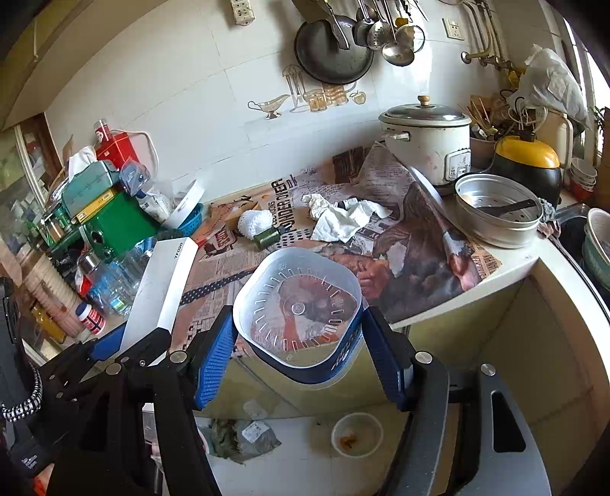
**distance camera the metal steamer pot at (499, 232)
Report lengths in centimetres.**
31.7 cm

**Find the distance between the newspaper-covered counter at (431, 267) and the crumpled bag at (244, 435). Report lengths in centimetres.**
95.6 cm

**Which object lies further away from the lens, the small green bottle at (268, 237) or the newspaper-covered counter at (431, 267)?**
the small green bottle

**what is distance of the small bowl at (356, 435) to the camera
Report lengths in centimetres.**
68.3 cm

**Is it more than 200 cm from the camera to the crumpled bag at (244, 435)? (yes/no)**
no

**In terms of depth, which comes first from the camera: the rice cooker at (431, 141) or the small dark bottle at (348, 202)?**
the rice cooker

